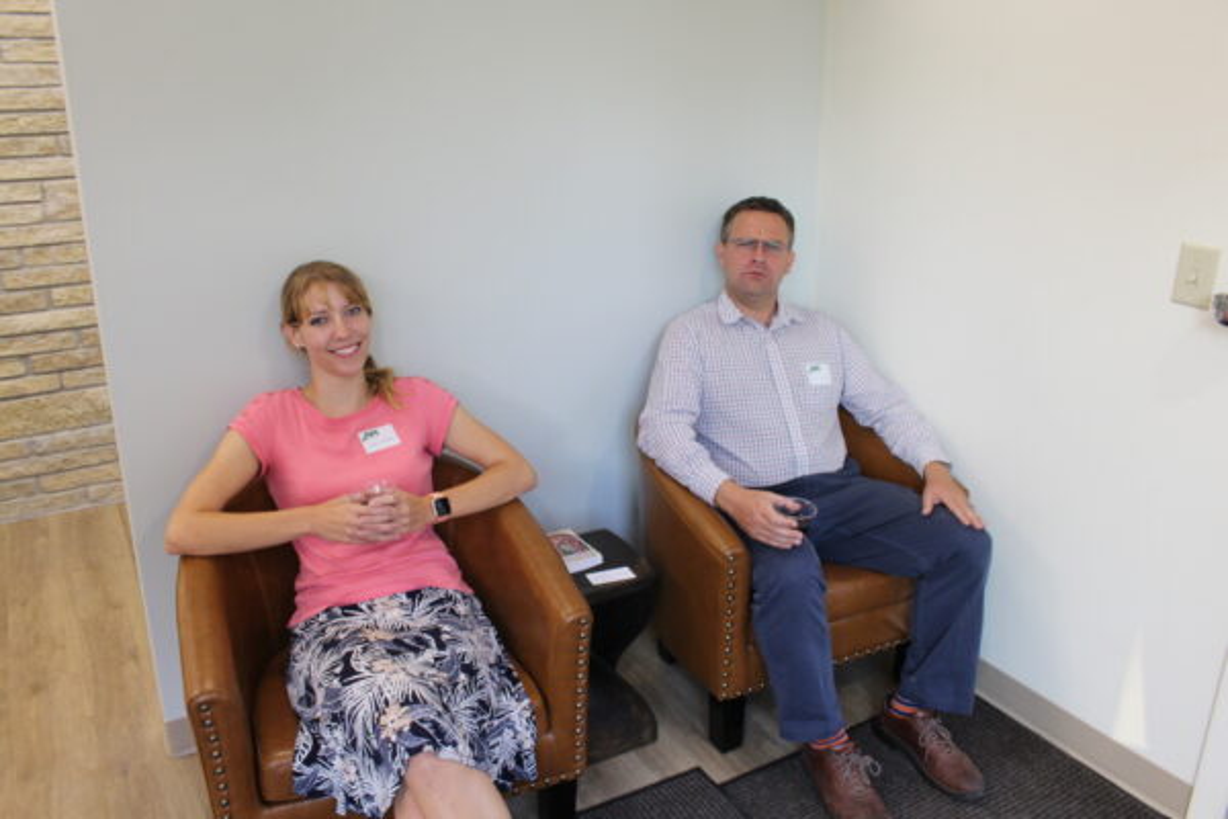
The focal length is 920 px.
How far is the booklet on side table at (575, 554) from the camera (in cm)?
251.4
